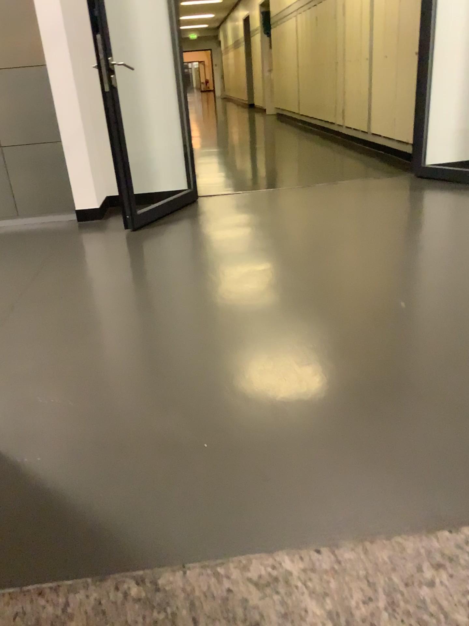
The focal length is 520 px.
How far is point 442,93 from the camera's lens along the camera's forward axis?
425cm

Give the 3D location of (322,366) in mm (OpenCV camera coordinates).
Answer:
(306, 208, 1777)

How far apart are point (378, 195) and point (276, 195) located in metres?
0.81

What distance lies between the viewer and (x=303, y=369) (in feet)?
5.81

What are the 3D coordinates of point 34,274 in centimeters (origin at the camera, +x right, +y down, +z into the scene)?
(-112, -18, 291)

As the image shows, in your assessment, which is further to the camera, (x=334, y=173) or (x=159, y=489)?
(x=334, y=173)

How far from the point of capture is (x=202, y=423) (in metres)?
1.54

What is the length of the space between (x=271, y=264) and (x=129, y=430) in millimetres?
1475

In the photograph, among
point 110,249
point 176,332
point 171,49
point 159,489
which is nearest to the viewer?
point 159,489

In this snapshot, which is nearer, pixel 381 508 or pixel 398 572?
pixel 398 572

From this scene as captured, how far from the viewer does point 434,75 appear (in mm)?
4199

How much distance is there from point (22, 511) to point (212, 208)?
9.96 feet

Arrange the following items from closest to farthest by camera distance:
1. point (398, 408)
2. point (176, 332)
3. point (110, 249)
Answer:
point (398, 408)
point (176, 332)
point (110, 249)

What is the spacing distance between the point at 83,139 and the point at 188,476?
10.5 ft

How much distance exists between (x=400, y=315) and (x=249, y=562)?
4.31 feet

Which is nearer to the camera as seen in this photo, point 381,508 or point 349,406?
point 381,508

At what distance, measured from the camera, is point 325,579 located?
1.02 meters

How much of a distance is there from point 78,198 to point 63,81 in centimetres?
82

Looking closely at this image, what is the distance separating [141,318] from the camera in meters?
2.26

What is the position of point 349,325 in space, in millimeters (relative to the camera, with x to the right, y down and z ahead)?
(461, 76, 2055)

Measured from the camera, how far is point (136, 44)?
3863mm

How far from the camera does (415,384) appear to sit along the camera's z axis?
164cm

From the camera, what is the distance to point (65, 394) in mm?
1732
